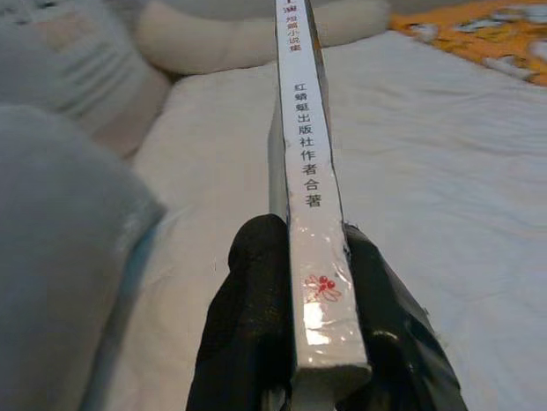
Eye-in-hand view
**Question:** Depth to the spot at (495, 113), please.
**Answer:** about 58.4 cm

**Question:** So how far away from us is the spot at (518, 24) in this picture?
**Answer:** about 88.7 cm

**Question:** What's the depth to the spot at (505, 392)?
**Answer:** about 25.9 cm

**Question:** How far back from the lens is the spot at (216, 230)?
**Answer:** about 46.2 cm

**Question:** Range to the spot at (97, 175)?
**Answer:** about 39.7 cm

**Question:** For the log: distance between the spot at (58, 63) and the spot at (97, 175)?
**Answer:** about 31.1 cm

